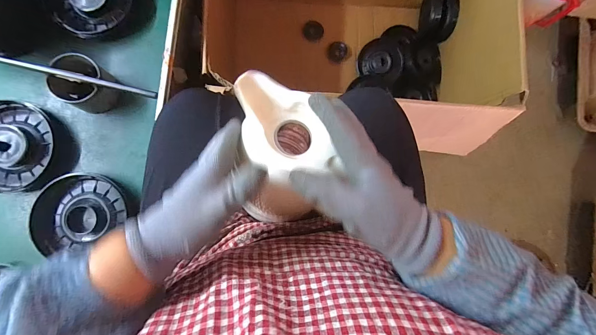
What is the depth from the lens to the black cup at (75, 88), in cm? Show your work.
Edge pixels: (49, 65), (120, 96)
Actual size across the line of sight ≈ 12.1 cm
Size in pixels = √((120 − 49)² + (96 − 65)²) = 77 px
Focal length ≈ 280 px
Depth = focal length × actual size ÷ size in pixels = 280 × 12.1 ÷ 77 = 44.0 cm
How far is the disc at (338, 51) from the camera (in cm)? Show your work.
Edge pixels: (326, 52), (349, 52)
Actual size across the line of sight ≈ 7.4 cm
Size in pixels = 349 − 326 = 23 px
Depth = focal length × actual size ÷ size in pixels = 280 × 7.4 ÷ 23 = 90.1 cm
